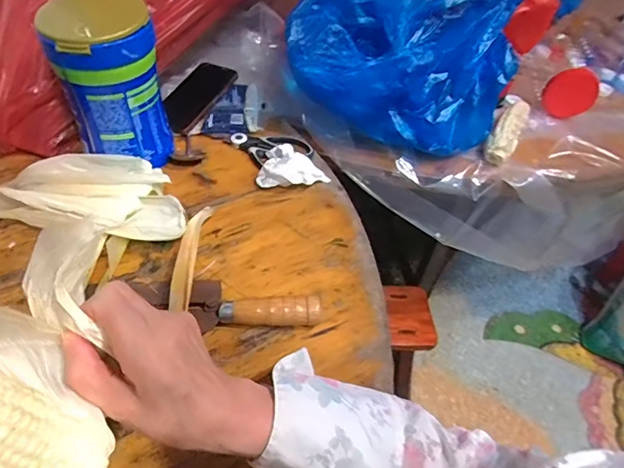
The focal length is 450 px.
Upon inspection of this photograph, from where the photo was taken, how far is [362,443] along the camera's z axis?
13.20 inches

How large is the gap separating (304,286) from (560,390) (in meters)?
1.120

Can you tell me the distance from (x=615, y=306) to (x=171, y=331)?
1.428 metres

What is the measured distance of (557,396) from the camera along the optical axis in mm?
1279

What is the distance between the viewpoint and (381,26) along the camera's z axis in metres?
0.659

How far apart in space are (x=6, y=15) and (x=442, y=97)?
620 mm

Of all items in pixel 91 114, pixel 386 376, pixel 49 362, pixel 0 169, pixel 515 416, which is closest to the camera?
pixel 49 362

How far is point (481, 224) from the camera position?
746 millimetres

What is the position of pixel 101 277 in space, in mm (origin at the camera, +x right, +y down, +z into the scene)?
(-238, 49, 494)

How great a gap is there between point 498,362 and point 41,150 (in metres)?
1.279

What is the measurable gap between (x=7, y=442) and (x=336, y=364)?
297mm

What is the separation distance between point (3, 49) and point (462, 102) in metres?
0.647

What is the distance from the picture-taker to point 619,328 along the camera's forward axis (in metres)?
1.297

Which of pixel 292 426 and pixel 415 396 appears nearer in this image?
pixel 292 426

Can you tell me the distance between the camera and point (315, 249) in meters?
0.548

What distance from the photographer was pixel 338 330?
48.0cm

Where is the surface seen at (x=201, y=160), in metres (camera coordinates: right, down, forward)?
(-0.162, -0.107, 0.647)

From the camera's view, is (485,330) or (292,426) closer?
(292,426)

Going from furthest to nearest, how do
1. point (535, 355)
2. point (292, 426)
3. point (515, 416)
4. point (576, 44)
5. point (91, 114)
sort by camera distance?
point (535, 355), point (515, 416), point (576, 44), point (91, 114), point (292, 426)

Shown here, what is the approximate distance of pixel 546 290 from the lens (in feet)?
4.923

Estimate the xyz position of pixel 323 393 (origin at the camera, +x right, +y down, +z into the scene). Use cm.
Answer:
(0.9, 12.4, 35.1)

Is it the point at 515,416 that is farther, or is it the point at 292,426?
the point at 515,416

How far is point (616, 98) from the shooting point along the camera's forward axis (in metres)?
0.881
